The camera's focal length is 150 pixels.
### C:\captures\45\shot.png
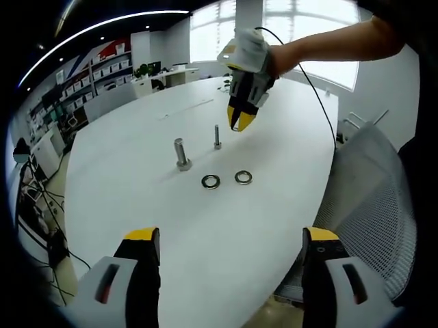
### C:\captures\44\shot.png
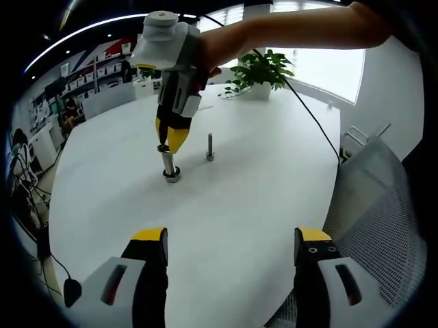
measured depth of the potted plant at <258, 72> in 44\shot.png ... 74 cm
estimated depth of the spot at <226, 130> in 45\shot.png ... 42 cm
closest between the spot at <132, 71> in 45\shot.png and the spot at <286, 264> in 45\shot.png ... The spot at <286, 264> in 45\shot.png
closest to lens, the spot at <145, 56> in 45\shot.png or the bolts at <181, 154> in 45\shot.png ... The bolts at <181, 154> in 45\shot.png
